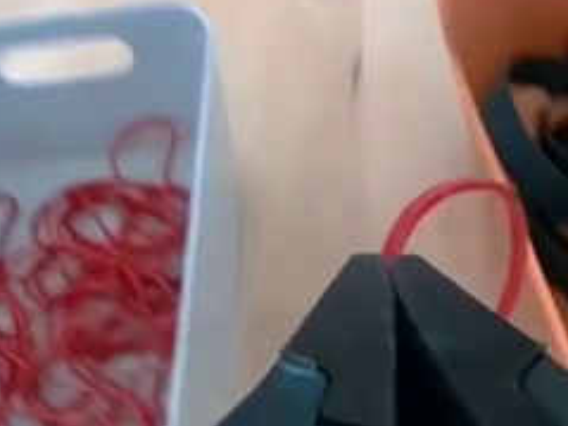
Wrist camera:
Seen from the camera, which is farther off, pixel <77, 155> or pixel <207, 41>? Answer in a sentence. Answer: When pixel <77, 155> and pixel <207, 41> are compared by camera distance, the farther is pixel <77, 155>.
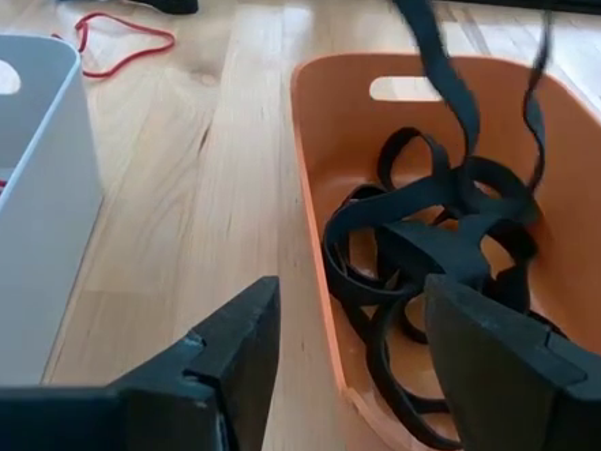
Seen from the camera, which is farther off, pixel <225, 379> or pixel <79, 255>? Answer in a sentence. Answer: When pixel <225, 379> and pixel <79, 255> are compared by camera distance, the farther is pixel <79, 255>.
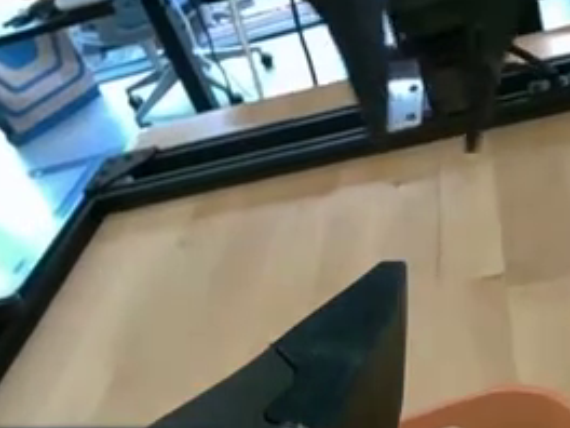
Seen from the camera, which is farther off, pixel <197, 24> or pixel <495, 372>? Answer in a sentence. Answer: When pixel <197, 24> and pixel <495, 372> are compared by camera distance, the farther is pixel <197, 24>.
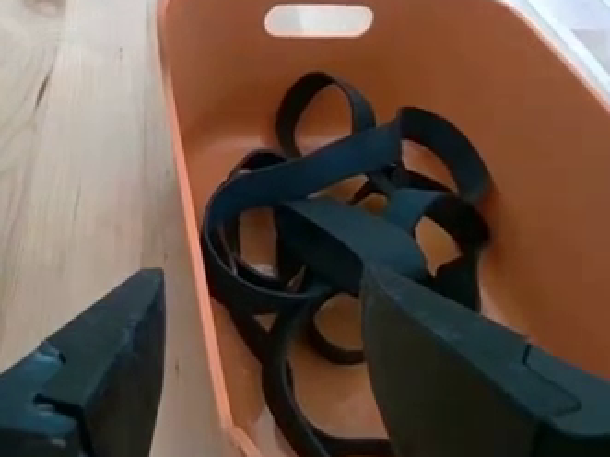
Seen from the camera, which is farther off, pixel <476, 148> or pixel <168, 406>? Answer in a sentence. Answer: When pixel <476, 148> and pixel <168, 406> are compared by camera distance, the farther is pixel <476, 148>.
